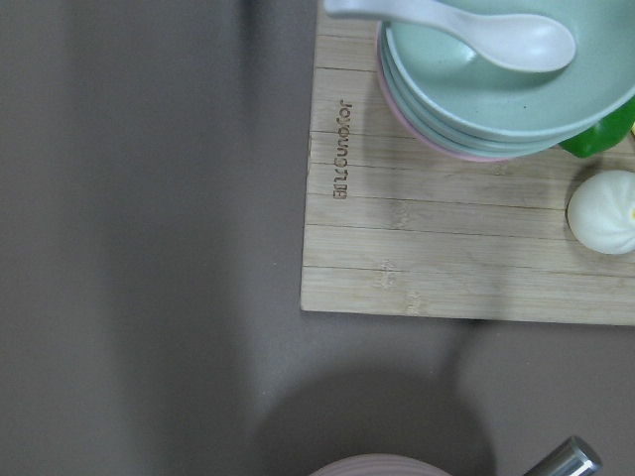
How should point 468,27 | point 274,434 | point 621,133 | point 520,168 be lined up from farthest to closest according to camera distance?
1. point 274,434
2. point 520,168
3. point 621,133
4. point 468,27

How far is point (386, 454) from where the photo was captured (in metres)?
0.331

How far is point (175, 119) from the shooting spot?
342 millimetres

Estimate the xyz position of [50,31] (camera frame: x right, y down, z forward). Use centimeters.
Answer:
(-19.6, -15.0, 33.4)

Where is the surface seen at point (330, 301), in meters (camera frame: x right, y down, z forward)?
(0.009, 0.048, 0.339)

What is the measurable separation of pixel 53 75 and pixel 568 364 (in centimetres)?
45.4

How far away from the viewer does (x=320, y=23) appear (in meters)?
0.327

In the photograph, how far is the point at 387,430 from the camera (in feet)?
1.197

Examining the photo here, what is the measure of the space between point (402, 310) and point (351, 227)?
0.073 meters

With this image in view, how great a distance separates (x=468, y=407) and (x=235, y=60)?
1.063 ft

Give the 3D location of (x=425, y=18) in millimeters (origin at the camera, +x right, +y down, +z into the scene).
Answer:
(54, -111, 233)

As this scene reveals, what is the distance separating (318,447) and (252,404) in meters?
0.064

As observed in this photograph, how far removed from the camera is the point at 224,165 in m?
0.345

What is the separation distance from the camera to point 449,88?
272 mm

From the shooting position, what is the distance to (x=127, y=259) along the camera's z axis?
0.346 m

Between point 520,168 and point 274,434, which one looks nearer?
point 520,168

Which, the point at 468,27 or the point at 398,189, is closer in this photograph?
the point at 468,27

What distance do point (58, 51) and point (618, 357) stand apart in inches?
19.43

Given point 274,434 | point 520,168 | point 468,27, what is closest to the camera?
point 468,27

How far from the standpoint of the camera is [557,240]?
343 millimetres

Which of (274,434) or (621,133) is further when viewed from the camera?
(274,434)

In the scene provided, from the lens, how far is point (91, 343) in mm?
349

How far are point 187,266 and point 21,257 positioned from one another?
0.123m
